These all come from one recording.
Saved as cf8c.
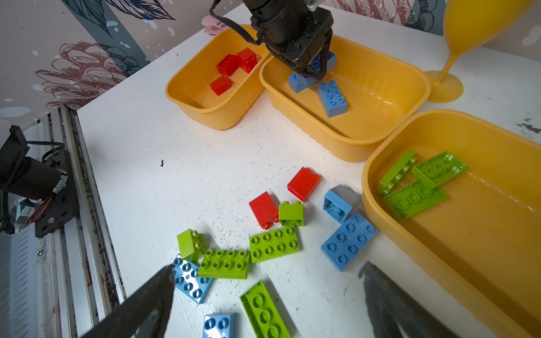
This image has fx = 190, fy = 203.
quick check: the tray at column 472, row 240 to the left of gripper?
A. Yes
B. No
B
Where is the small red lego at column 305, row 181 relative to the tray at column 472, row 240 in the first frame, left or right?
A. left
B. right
A
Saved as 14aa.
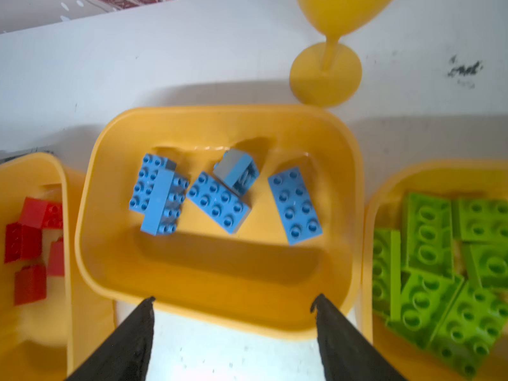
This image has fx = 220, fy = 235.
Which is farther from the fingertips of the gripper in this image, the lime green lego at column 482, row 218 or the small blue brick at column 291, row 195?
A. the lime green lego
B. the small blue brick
A
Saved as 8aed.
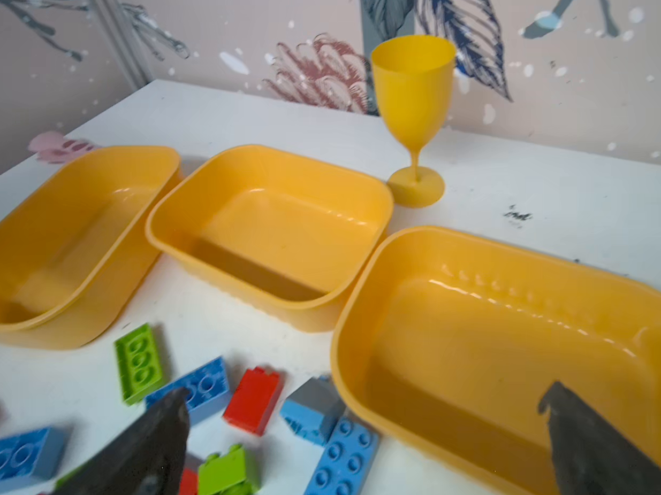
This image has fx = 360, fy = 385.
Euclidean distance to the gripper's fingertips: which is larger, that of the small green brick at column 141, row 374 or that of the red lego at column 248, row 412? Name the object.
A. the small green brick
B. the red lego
A
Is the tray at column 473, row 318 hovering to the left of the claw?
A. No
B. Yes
A
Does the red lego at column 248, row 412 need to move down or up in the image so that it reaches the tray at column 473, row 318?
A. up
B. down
A
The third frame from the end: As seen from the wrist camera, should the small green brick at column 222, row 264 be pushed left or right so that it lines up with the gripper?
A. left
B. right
B
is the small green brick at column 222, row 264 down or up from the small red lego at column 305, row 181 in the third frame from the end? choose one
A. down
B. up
A
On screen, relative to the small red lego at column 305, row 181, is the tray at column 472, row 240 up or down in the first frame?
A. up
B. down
B
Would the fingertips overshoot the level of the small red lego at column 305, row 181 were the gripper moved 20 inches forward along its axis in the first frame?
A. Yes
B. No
A
